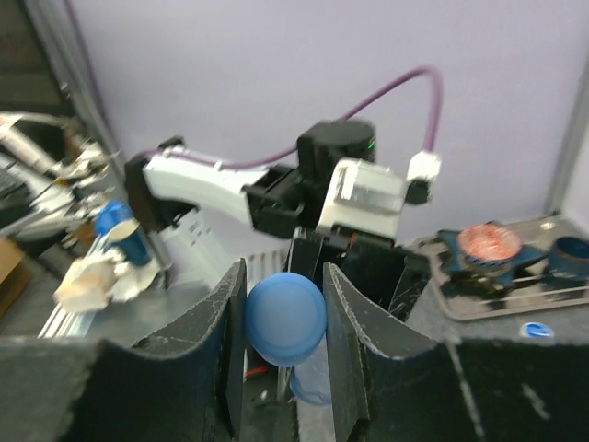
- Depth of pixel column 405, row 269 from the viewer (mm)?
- Approximately 255 mm.
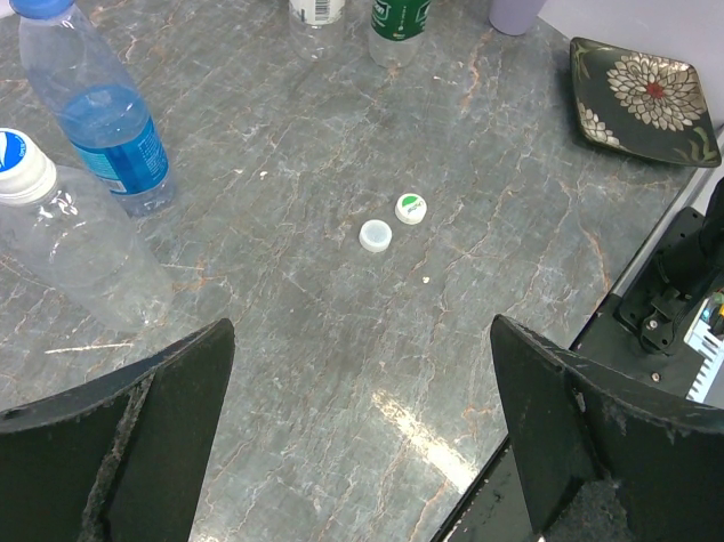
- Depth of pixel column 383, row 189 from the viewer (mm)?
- Approximately 488 mm.
